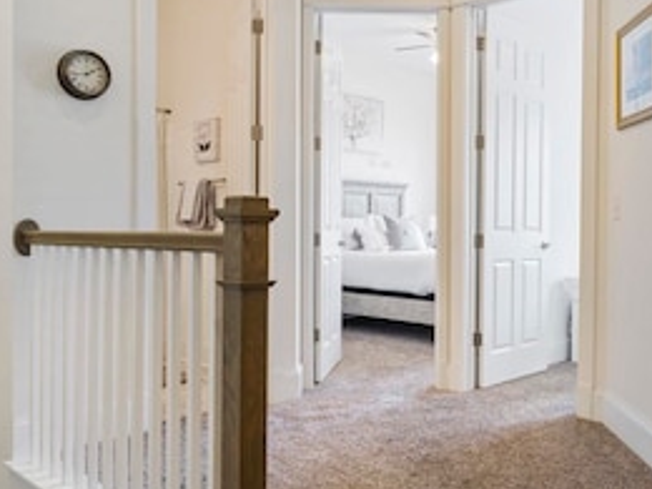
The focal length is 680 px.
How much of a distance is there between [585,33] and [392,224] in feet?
12.7

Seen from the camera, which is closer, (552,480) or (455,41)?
(552,480)

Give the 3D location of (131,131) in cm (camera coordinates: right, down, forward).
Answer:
(-80, -48, 307)

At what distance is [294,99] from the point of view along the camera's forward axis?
3.63m

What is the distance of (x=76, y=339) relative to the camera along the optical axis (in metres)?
2.47

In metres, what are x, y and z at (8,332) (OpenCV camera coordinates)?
(-1.20, 0.34, 2.87)

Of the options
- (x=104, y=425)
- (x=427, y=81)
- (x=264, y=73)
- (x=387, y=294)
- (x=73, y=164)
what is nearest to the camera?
(x=104, y=425)

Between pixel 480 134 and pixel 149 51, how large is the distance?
1698mm

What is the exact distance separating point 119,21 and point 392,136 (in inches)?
194

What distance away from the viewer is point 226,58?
391 centimetres

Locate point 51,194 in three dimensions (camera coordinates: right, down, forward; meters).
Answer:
(-1.05, -0.20, 2.88)

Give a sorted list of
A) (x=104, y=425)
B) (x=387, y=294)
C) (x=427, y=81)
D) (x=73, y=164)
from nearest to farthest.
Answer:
(x=104, y=425) < (x=73, y=164) < (x=387, y=294) < (x=427, y=81)

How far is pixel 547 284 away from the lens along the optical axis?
4246mm

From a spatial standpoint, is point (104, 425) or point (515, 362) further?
point (515, 362)

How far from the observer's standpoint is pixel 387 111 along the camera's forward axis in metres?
7.62

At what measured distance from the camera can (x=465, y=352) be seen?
374 cm

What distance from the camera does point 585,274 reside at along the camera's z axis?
10.3 feet

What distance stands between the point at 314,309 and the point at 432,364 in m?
1.05

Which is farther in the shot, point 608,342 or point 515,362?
point 515,362

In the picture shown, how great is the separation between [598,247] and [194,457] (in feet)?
7.02

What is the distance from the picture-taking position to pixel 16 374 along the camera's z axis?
9.35 feet

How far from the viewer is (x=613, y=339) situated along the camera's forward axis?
9.64 ft

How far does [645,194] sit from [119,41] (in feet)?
7.45
